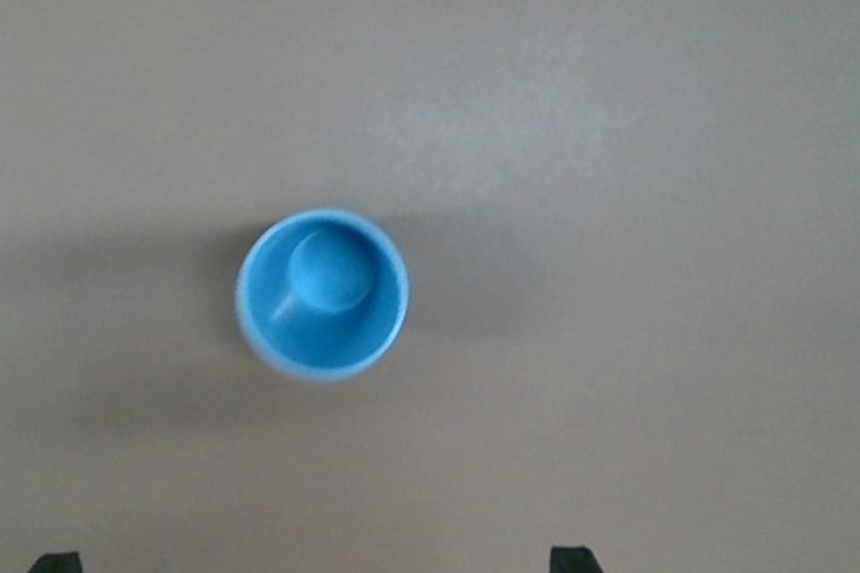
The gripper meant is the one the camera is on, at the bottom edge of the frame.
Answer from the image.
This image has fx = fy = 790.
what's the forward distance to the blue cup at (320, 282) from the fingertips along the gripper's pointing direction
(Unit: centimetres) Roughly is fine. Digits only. 32
